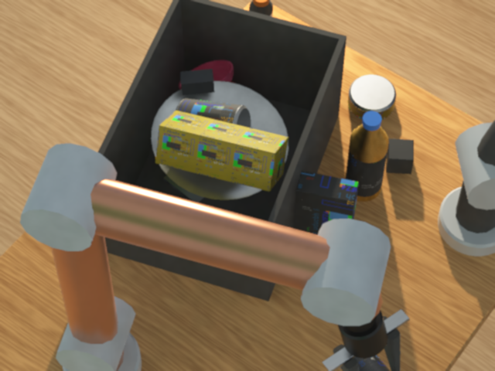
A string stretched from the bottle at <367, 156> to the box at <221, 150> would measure 0.9 ft.
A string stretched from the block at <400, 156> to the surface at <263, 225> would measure 2.2 ft.
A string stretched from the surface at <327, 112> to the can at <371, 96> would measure 0.5 ft.
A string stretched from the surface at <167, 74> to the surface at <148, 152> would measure 0.5 ft.
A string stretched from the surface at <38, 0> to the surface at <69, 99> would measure 1.2 ft.
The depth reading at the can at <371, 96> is 7.5 ft.
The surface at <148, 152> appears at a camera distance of 7.4 ft.
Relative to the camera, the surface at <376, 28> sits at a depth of 11.9 ft.
